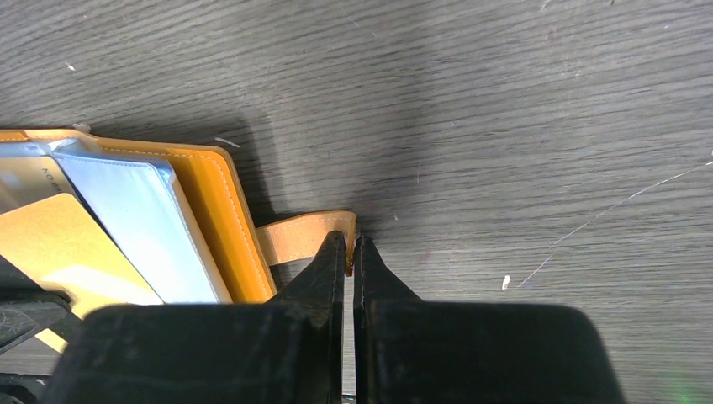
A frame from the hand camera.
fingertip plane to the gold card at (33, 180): 2.0 centimeters
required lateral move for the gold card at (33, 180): Left
